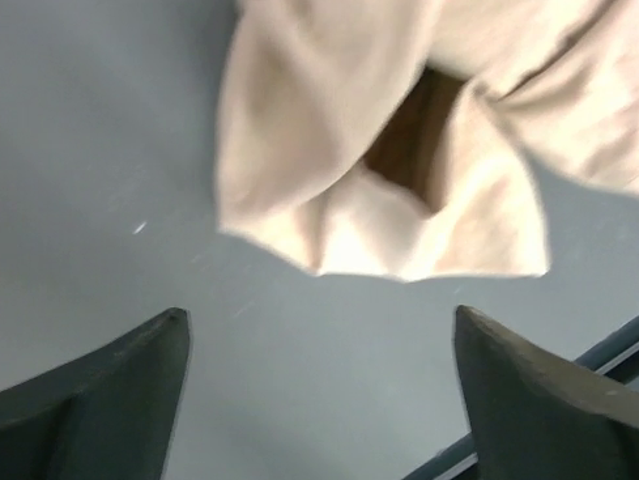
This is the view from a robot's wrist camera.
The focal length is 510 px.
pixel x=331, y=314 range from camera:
0.265 m.
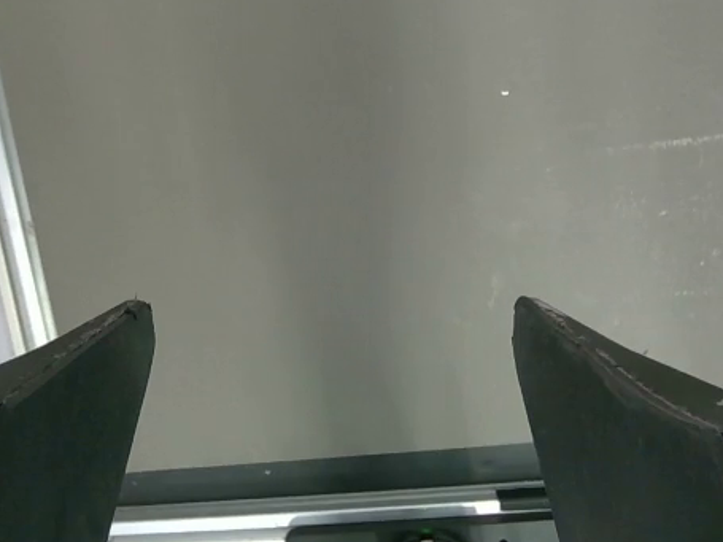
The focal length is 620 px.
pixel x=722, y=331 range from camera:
0.397 m.
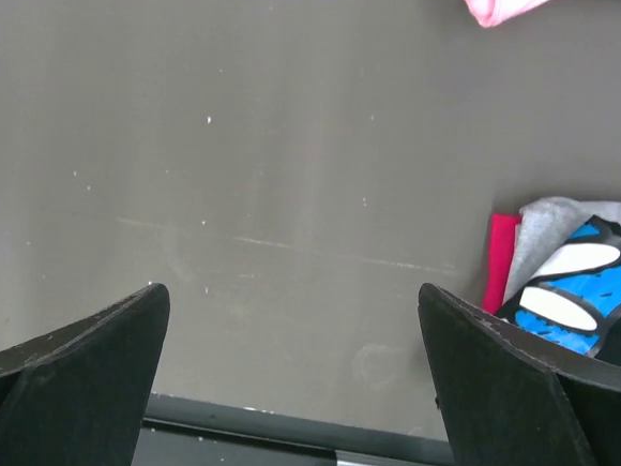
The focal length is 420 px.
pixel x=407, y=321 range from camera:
0.443 m.
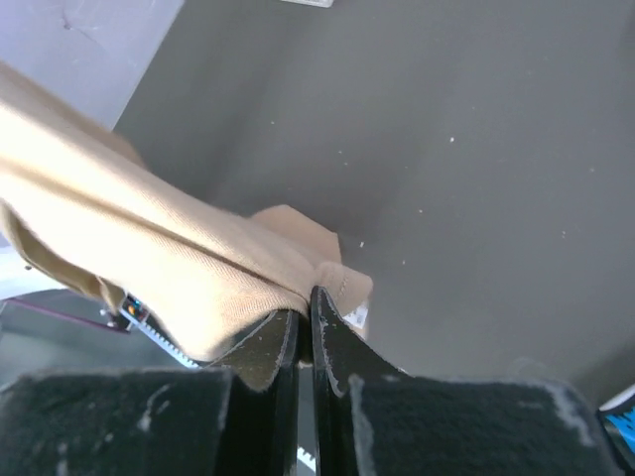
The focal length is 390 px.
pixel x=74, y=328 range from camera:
0.672 m.
